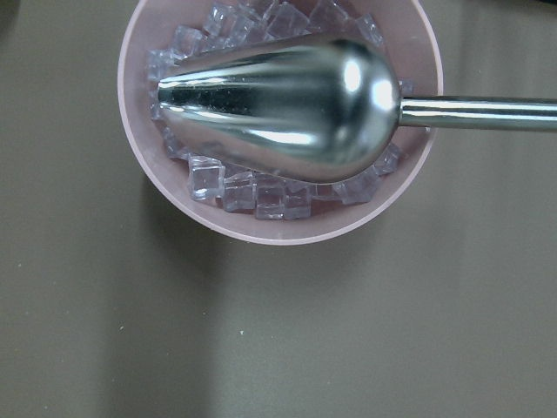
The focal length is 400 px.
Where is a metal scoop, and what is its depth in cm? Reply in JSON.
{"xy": [308, 108], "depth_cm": 23.2}
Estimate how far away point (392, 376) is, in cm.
34.3
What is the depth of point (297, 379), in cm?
33.9
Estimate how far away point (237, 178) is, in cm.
28.4
